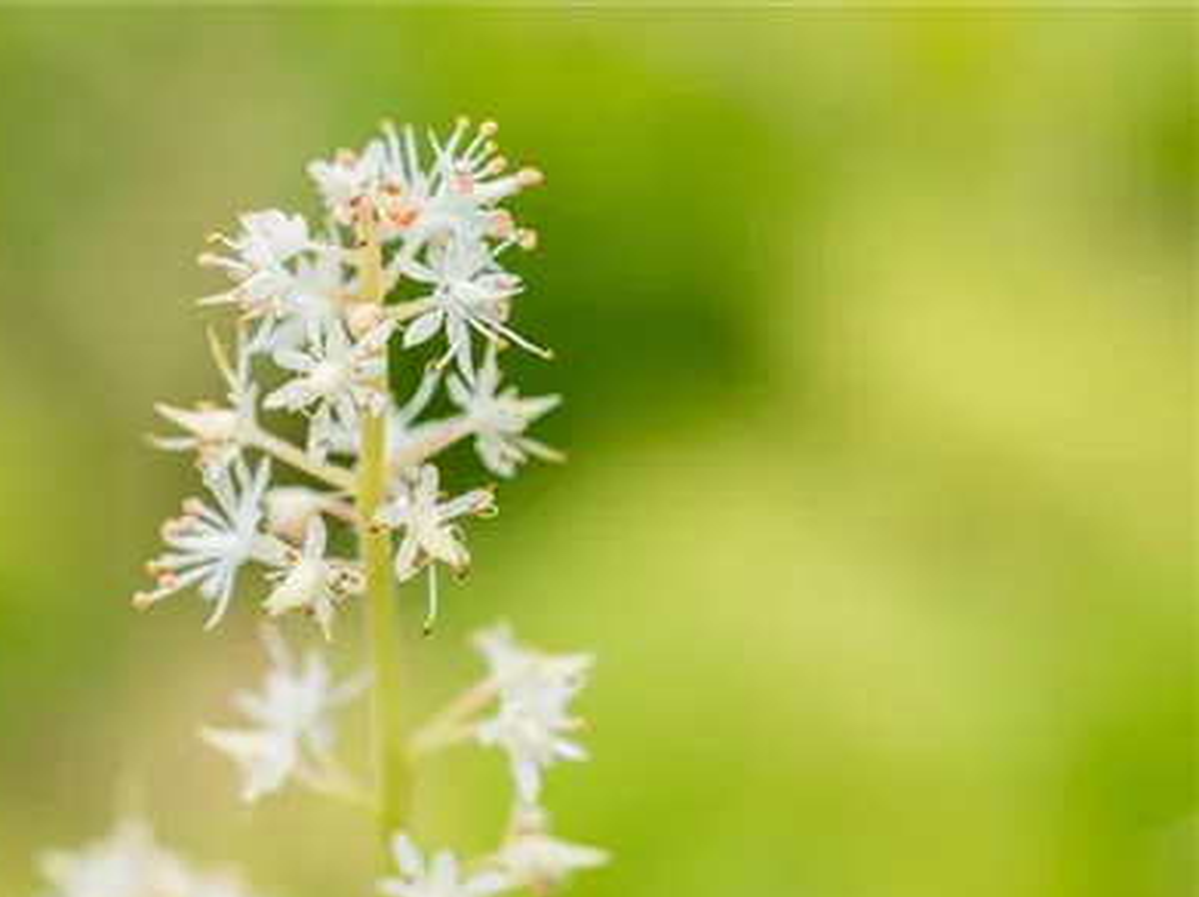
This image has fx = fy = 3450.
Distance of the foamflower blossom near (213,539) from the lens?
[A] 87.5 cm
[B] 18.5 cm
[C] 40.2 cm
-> [B]
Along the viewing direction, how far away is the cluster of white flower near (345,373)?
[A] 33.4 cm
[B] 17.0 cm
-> [B]
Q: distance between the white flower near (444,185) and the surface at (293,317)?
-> 1.1 cm
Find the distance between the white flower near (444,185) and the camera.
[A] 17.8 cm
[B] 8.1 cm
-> [A]
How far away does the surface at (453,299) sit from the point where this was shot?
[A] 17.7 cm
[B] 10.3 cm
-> [A]
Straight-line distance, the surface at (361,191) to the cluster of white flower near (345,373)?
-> 1.1 cm
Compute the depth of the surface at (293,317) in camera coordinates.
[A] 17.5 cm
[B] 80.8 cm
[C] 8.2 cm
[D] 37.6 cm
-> [A]
